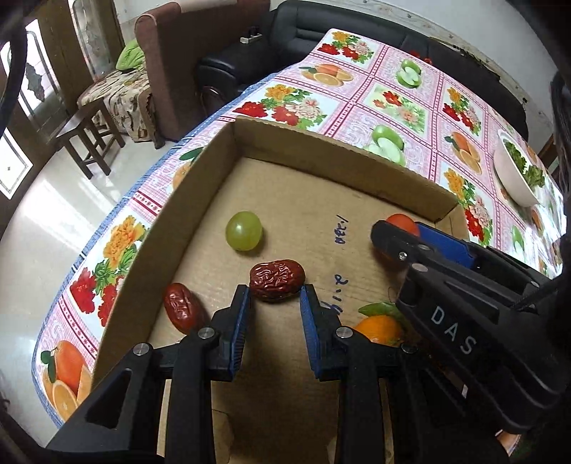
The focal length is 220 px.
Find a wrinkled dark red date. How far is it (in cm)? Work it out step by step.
Pixel: (280, 279)
Edge pixels: (249, 284), (304, 275)
Span in the image = sqrt((304 - 249)^2 + (284 - 275)^2) = 56 px
Real span: about 3.1 cm
Distance from the camera = focal length * real span / span in the image = 220 * 3.1 / 56 = 12.2 cm
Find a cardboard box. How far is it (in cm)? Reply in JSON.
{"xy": [302, 181], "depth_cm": 17.1}
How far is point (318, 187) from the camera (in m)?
0.169
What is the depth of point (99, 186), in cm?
117.3
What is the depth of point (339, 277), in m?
0.138
